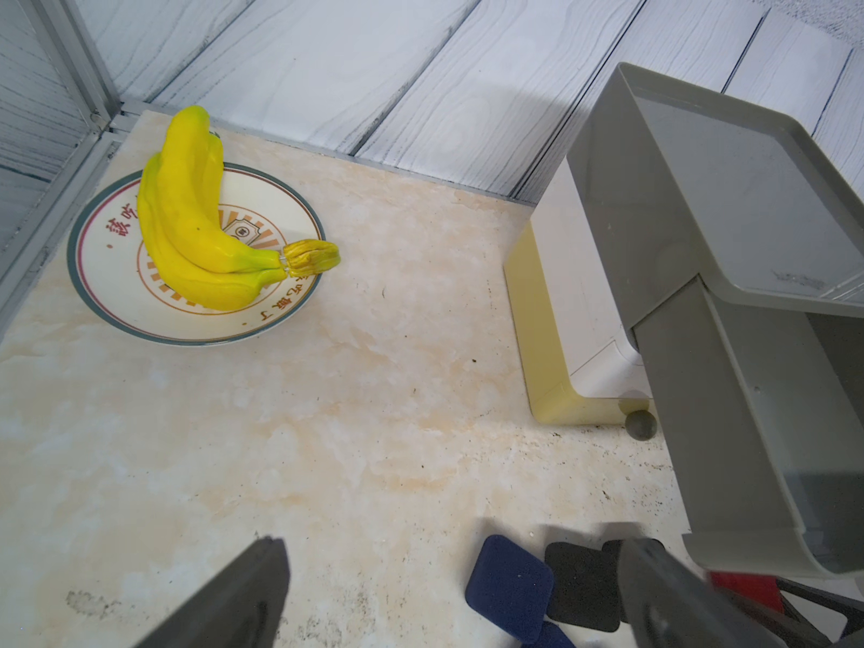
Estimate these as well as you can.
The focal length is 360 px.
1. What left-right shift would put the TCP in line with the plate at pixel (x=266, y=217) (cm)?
Left: 17.8 cm.
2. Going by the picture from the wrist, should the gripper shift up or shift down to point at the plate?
Up.
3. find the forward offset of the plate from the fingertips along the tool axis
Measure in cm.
~31.8 cm.
